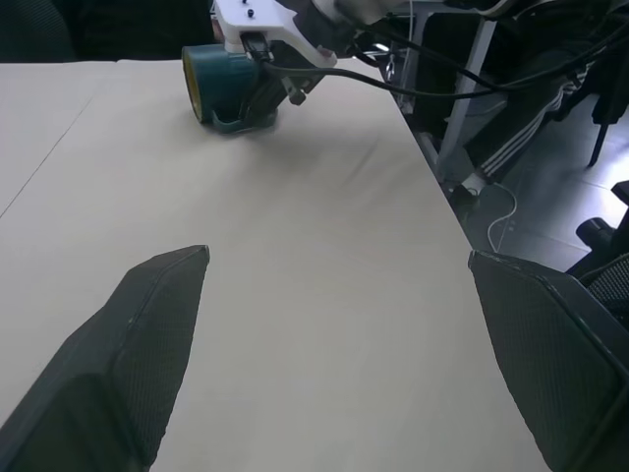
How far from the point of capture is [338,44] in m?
0.34

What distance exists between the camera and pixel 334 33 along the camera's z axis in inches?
12.93

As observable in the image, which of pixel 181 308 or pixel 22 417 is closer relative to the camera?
pixel 22 417

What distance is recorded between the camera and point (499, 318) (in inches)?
3.49

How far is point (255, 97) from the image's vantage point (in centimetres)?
40.9

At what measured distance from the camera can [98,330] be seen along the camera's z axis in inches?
2.45

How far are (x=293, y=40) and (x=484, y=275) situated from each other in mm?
301

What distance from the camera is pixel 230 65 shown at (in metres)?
0.41

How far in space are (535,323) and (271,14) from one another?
33.5 centimetres

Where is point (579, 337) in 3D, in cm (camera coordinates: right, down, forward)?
(4.4, 1.7, 6.3)

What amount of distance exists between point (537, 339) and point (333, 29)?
12.63 inches

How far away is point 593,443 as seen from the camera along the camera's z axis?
0.200 ft

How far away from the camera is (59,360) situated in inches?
2.31

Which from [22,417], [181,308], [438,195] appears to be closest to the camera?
[22,417]

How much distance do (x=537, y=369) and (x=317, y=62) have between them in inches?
12.94

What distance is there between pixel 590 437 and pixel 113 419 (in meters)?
0.08

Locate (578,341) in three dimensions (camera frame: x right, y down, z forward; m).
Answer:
(0.044, 0.017, 0.064)

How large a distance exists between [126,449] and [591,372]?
0.08 metres

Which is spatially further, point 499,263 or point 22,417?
point 499,263

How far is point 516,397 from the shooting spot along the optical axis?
8.0 centimetres

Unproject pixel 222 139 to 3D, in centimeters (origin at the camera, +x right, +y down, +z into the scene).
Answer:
(-10.8, -11.6, 45.6)

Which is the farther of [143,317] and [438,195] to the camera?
[438,195]

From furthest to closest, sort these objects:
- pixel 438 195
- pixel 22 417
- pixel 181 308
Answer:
1. pixel 438 195
2. pixel 181 308
3. pixel 22 417
